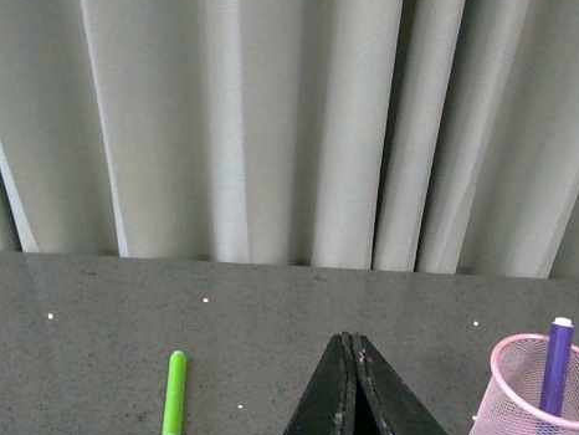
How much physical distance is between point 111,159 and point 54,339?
0.676 ft

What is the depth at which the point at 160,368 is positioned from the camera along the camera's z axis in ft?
1.547

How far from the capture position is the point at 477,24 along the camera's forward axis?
1.651ft

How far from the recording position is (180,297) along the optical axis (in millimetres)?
579

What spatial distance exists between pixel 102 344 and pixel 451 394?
0.349 meters

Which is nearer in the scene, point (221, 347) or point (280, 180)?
point (221, 347)

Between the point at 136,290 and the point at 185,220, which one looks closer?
the point at 136,290

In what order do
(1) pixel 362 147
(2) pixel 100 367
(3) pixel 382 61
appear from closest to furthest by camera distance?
1. (2) pixel 100 367
2. (3) pixel 382 61
3. (1) pixel 362 147

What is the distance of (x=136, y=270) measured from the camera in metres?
0.626

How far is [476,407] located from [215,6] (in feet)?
1.525

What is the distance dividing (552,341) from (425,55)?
300mm

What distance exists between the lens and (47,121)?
0.577m

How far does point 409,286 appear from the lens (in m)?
0.620

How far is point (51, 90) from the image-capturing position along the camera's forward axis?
0.567 m

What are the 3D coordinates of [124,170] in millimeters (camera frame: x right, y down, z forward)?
(-191, -53, 582)

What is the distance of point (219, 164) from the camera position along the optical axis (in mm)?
597

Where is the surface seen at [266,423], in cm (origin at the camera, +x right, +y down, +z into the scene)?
(-2.0, 17.7, 41.7)

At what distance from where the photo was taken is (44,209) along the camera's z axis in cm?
62.1

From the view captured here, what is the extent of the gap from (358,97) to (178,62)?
7.90 inches

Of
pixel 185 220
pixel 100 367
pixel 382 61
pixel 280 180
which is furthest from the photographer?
pixel 185 220

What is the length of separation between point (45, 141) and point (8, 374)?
270 mm

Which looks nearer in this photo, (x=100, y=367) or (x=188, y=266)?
(x=100, y=367)

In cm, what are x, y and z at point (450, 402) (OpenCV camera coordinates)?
(15.0, 17.2, 45.0)
